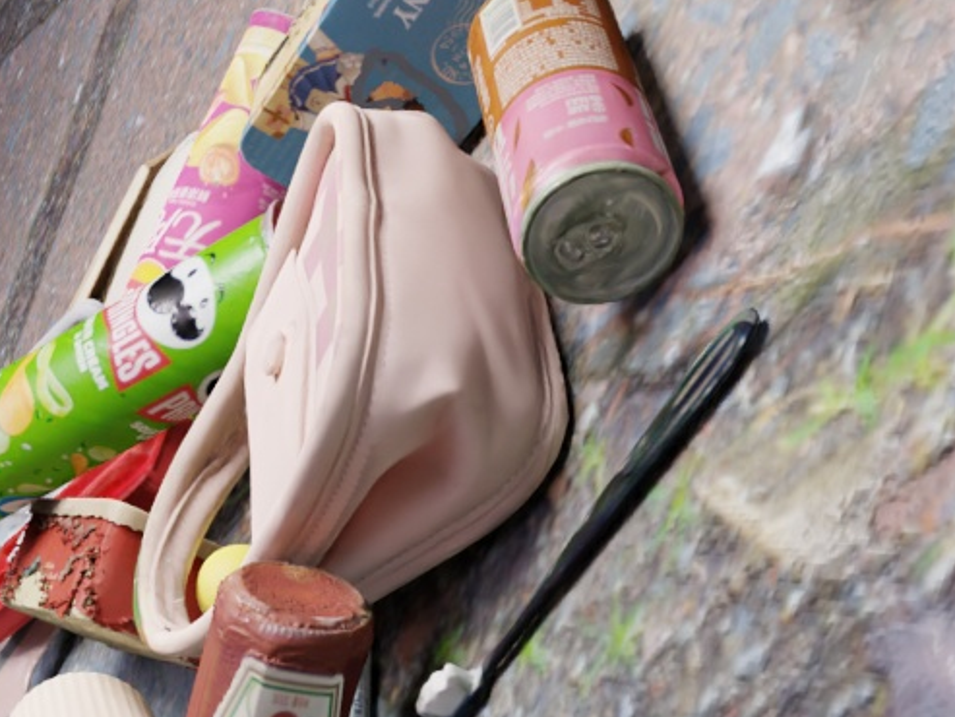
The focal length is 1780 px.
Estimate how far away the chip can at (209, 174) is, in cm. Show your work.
Edges: (280, 13), (110, 305)
True span across the line of sight ≈ 18.2 cm
Apparent span = √((280 − 110)² + (305 − 13)²) = 338 px
Distance = focal length × true span ÷ apparent span = 1780 × 18.2 ÷ 338 = 95.8 cm
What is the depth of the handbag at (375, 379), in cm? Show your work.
Edges: (418, 110), (187, 659)
True span across the line of sight ≈ 24.2 cm
Apparent span = √((418 − 187)² + (659 − 110)²) = 596 px
Distance = focal length × true span ÷ apparent span = 1780 × 24.2 ÷ 596 = 72.3 cm
